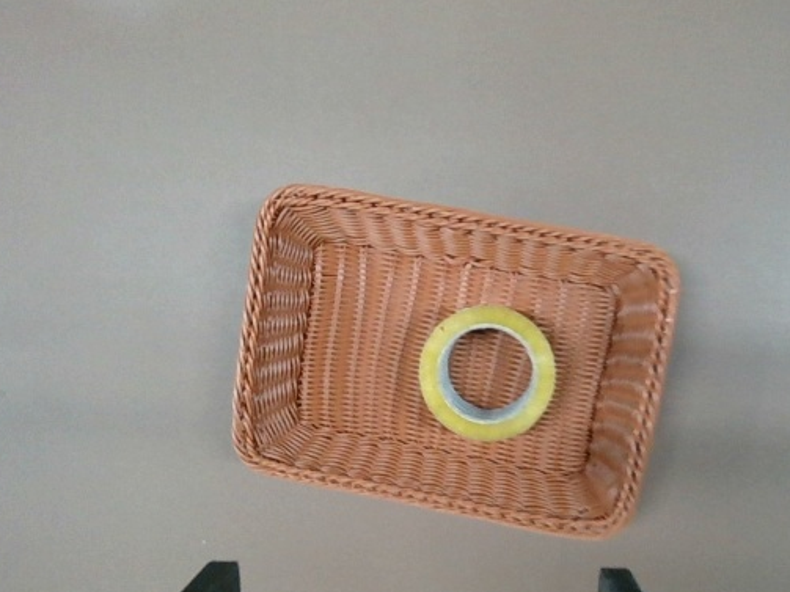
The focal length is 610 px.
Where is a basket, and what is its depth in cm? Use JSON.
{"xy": [281, 341], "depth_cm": 53.9}
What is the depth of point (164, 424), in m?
0.585
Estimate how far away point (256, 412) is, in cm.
52.8
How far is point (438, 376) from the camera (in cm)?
50.3
